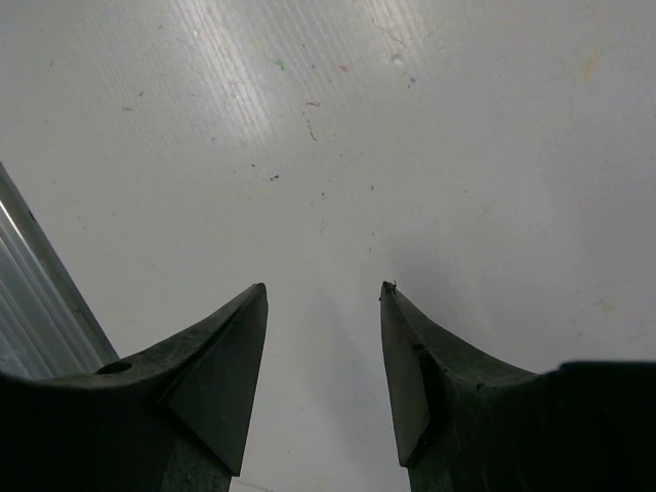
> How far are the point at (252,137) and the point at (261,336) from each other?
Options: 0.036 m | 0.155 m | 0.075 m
0.155 m
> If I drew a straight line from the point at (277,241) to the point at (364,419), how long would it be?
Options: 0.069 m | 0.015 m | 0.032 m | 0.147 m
0.147 m
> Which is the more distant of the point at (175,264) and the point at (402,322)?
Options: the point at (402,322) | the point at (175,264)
the point at (175,264)
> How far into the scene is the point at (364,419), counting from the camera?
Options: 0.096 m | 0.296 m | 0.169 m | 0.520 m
0.296 m
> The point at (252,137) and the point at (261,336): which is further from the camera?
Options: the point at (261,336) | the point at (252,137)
the point at (252,137)
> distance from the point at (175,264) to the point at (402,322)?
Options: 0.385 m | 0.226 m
0.226 m
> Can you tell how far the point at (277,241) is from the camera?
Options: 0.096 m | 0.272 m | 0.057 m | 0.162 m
0.272 m
